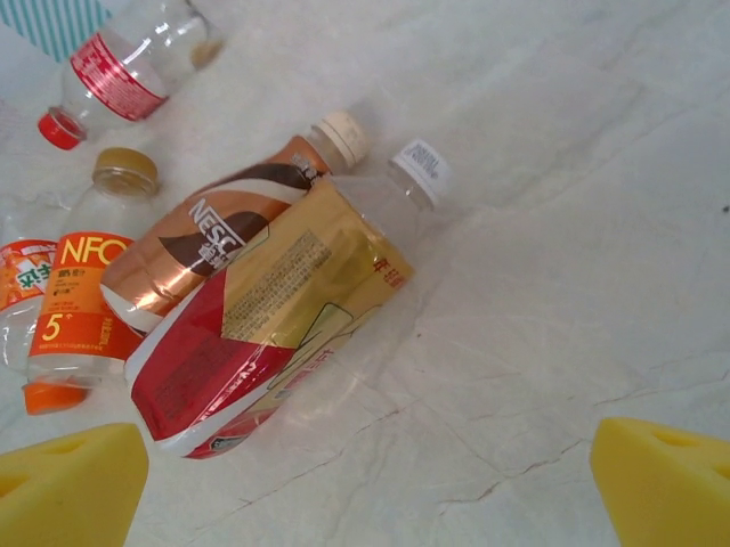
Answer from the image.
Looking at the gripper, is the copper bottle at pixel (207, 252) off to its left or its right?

Relative to the end effector, the copper bottle at pixel (207, 252) falls on the left.

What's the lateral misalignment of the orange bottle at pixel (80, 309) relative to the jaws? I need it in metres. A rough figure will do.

To line the gripper up with the orange bottle at pixel (80, 309), it needs to move 0.16 metres to the left.

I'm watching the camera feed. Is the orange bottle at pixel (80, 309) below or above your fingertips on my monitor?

In the 2D image, the orange bottle at pixel (80, 309) is above the fingertips.

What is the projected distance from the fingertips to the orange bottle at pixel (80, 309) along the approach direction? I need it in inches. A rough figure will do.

In the gripper's forward direction, the gap from the tips to the orange bottle at pixel (80, 309) measures 6 inches.

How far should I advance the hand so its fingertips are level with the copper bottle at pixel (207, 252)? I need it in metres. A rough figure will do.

The forward offset of the copper bottle at pixel (207, 252) from the gripper's fingertips along the approach axis is 0.14 metres.

